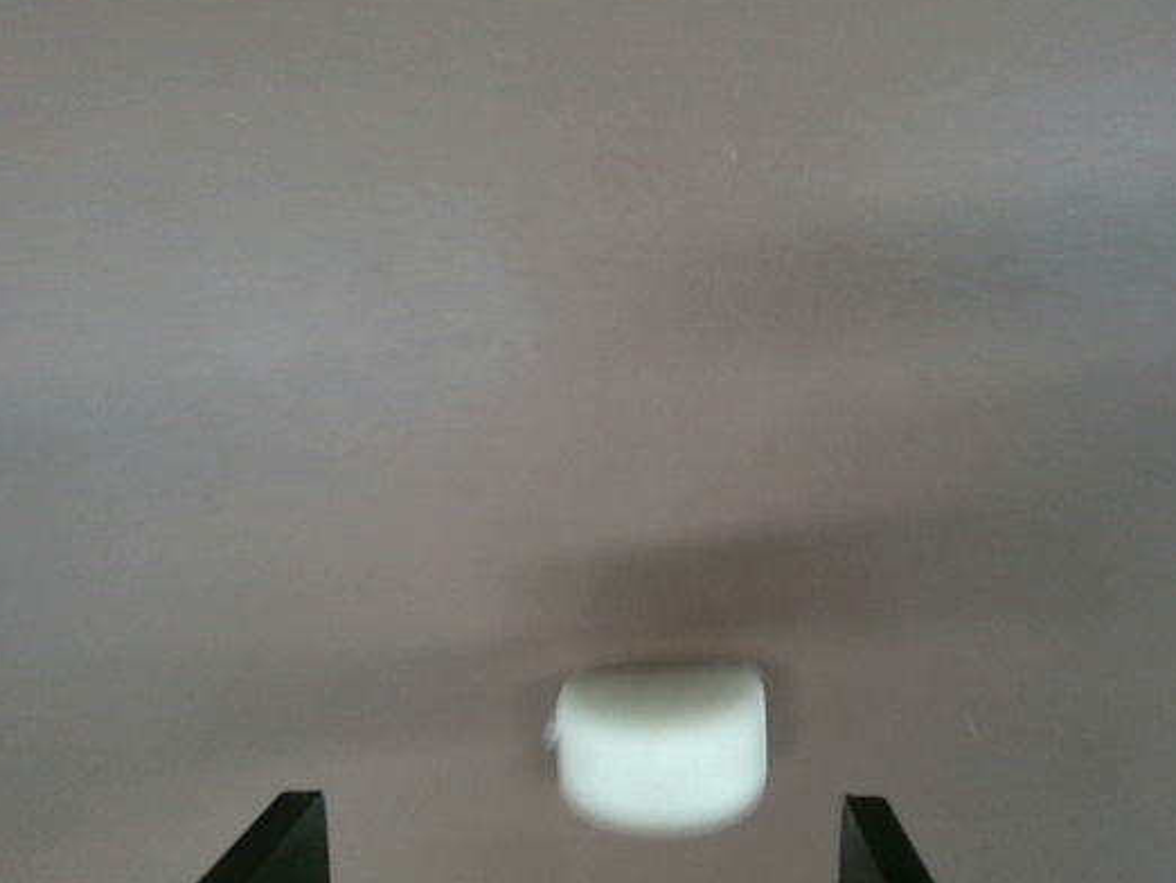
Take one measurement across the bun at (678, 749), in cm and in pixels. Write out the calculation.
Real size ~ 6.0 cm
Edges: (555, 755), (767, 745)
Size in pixels = sqrt((767 - 555)**2 + (755 - 745)**2) = 212 px
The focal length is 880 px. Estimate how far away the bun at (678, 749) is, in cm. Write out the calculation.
Distance = focal length * real size / size in pixels = 880 * 6.0 / 212 = 24.9 cm
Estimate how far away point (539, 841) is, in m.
0.288
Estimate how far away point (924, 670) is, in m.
0.274
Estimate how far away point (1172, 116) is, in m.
0.238
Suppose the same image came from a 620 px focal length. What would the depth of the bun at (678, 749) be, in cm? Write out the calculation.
Distance = focal length * real size / size in pixels = 620 * 6.0 / 212 = 17.5 cm
